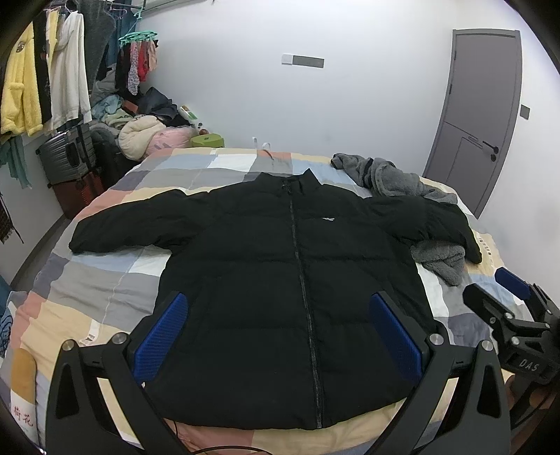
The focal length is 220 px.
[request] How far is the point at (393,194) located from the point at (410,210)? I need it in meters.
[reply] 0.204 meters
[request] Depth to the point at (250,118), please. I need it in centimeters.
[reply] 165.5 centimeters
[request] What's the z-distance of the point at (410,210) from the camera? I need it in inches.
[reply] 19.3 inches
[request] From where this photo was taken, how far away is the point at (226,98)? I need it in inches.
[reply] 60.9 inches
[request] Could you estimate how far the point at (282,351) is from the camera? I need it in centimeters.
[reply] 28.4 centimeters
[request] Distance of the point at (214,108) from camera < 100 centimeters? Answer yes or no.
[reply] No
